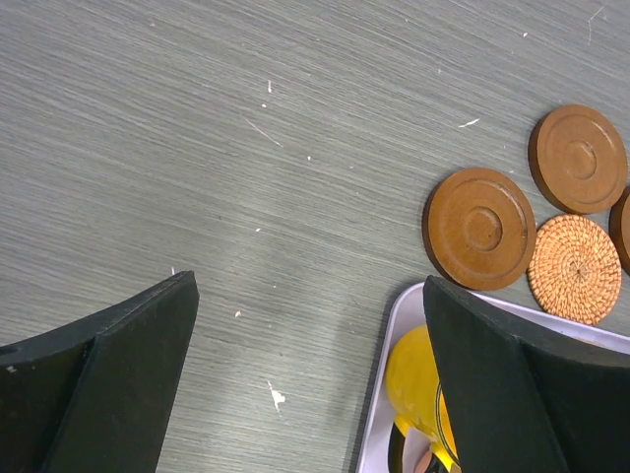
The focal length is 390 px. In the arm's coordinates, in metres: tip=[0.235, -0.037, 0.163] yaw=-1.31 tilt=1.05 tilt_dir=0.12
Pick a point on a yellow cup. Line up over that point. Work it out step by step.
Yellow cup: pixel (411, 379)
Spot straight below the gripper: (261, 289)
Offset right in the image ≈ 0.097 m
Offset up in the image ≈ -0.060 m
Image right, in the arm's axes = (cos(yaw), sin(yaw)) = (cos(-1.31), sin(-1.31)) = (0.258, -0.966)
Image up, in the arm's axes = (-sin(yaw), cos(yaw)) = (0.966, 0.258)
Move = offset right * image right + offset up * image up = 0.097 * (0.258, -0.966) + (-0.060) * (0.966, 0.258) = (-0.033, -0.109) m
New position = tip + move = (0.235, -0.037) + (-0.033, -0.109) = (0.202, -0.146) m
Distance to move = sqrt((-0.033)^2 + (-0.109)^2) = 0.114 m
Lined up before the move (within 0.02 m)? 0.114 >= 0.02, so no
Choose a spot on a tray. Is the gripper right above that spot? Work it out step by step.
Tray: pixel (408, 310)
Spot straight below the gripper: (261, 289)
Offset right in the image ≈ 0.119 m
Offset up in the image ≈ -0.015 m
Image right, in the arm's axes = (cos(yaw), sin(yaw)) = (cos(-1.31), sin(-1.31)) = (0.258, -0.966)
Image up, in the arm's axes = (-sin(yaw), cos(yaw)) = (0.966, 0.258)
Move = offset right * image right + offset up * image up = 0.119 * (0.258, -0.966) + (-0.015) * (0.966, 0.258) = (0.016, -0.119) m
New position = tip + move = (0.235, -0.037) + (0.016, -0.119) = (0.251, -0.156) m
Distance to move = sqrt(0.016^2 + (-0.119)^2) = 0.120 m
Lined up (within 0.02 m)? 0.120 >= 0.02, so no
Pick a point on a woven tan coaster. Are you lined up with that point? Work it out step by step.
Woven tan coaster: pixel (574, 271)
Spot straight below the gripper: (261, 289)
Offset right in the image ≈ 0.291 m
Offset up in the image ≈ 0.021 m
Image right, in the arm's axes = (cos(yaw), sin(yaw)) = (cos(-1.31), sin(-1.31)) = (0.258, -0.966)
Image up, in the arm's axes = (-sin(yaw), cos(yaw)) = (0.966, 0.258)
Move = offset right * image right + offset up * image up = 0.291 * (0.258, -0.966) + 0.021 * (0.966, 0.258) = (0.095, -0.276) m
New position = tip + move = (0.235, -0.037) + (0.095, -0.276) = (0.330, -0.313) m
Distance to move = sqrt(0.095^2 + (-0.276)^2) = 0.292 m
Lined up (within 0.02 m)? 0.292 >= 0.02, so no
